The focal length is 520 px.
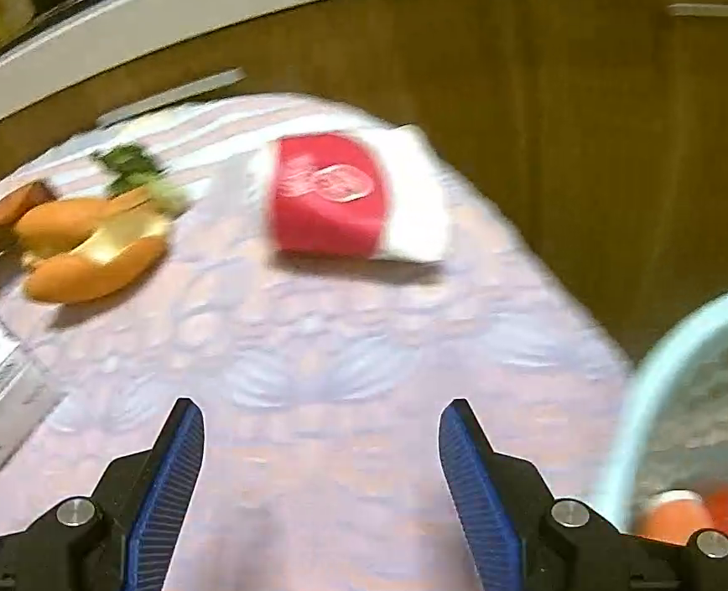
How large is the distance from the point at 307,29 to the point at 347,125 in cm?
12.4

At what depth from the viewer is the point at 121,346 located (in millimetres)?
221

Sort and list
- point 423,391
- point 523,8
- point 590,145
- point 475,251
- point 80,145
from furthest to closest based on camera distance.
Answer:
point 590,145 > point 80,145 > point 523,8 > point 475,251 > point 423,391

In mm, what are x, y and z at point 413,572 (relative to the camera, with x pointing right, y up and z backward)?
(16, -81, -135)

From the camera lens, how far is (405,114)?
1.368 ft

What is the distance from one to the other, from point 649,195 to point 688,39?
0.563ft

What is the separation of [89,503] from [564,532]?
0.252 ft

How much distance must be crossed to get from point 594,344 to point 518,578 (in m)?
0.142

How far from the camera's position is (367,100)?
1.335 feet

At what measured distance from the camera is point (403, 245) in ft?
0.661

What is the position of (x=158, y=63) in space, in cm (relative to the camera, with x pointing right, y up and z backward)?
(-16.8, 19.3, -37.1)

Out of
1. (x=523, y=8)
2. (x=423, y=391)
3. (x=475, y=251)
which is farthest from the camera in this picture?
(x=523, y=8)

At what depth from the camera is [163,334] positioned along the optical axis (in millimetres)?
218

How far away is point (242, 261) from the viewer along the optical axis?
0.233 meters

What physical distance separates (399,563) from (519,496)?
0.072 m

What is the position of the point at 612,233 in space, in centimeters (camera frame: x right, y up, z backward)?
(26.7, 6.5, -50.6)

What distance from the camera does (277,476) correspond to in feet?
0.536

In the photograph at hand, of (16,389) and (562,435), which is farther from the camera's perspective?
(16,389)

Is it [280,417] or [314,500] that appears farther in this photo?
[280,417]

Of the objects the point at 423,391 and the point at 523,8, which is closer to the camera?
the point at 423,391

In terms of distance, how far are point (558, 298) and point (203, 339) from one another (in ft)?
0.484

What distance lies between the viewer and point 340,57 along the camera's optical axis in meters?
0.378

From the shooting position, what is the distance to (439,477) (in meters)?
0.154
